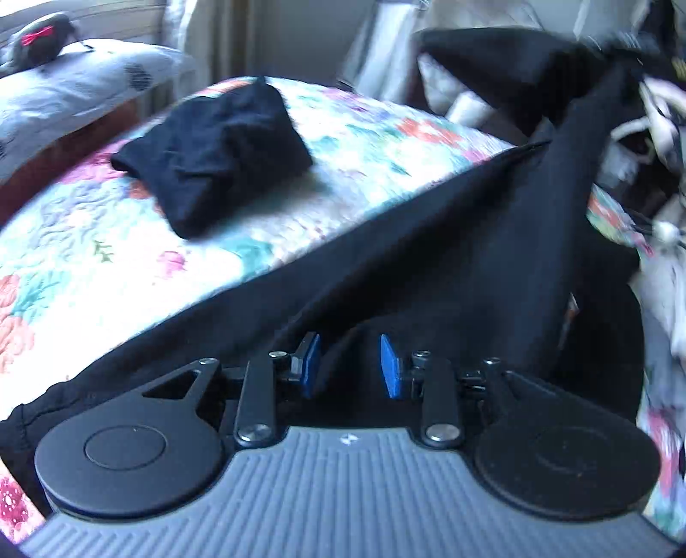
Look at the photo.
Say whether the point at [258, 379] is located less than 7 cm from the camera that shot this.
nope

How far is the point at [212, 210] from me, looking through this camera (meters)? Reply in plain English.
From the viewpoint of this photo, the point at [212, 210] is 0.325 m away.

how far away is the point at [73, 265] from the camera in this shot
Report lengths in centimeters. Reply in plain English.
The point at [73, 265] appears at a camera distance of 25.7 cm.

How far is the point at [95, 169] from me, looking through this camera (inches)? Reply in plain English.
The point at [95, 169] sits 14.4 in from the camera.

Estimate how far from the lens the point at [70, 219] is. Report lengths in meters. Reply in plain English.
The range from the camera to the point at [70, 219] is 0.293 m.

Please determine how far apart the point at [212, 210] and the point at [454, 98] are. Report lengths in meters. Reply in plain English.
Taking depth into account, the point at [212, 210] and the point at [454, 98] are 0.987 m apart.

